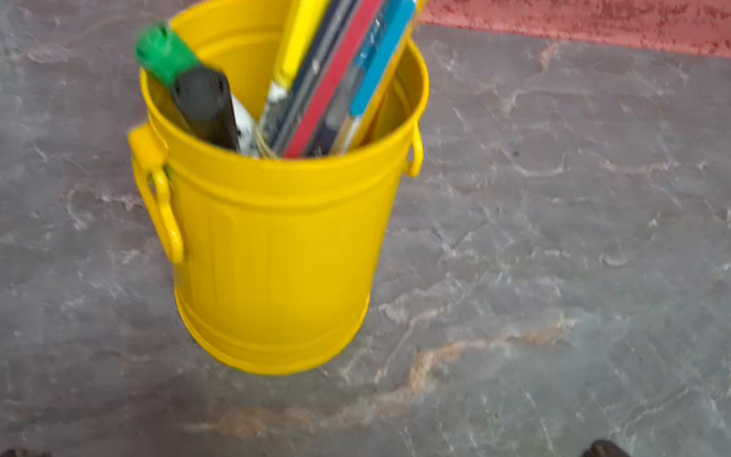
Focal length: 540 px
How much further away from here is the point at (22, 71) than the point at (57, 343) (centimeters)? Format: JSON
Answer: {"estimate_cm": 9.6}
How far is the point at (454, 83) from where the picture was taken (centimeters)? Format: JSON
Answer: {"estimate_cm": 38.2}
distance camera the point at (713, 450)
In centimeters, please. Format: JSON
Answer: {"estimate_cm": 25.0}
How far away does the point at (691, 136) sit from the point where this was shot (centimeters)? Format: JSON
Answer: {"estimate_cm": 38.2}
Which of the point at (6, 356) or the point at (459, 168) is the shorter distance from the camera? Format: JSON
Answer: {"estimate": "point at (6, 356)"}
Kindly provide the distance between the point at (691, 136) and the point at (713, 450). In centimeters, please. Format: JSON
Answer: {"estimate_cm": 20.7}
